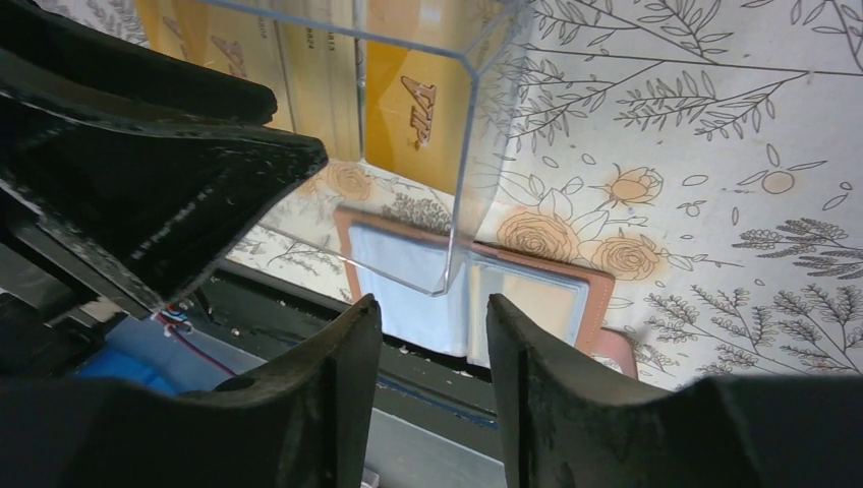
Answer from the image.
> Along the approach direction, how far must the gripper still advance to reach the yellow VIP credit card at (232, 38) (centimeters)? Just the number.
12.2
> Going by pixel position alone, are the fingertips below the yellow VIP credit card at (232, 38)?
yes
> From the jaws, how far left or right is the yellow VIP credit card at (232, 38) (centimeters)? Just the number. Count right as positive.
-9.3
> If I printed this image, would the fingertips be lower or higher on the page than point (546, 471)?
higher
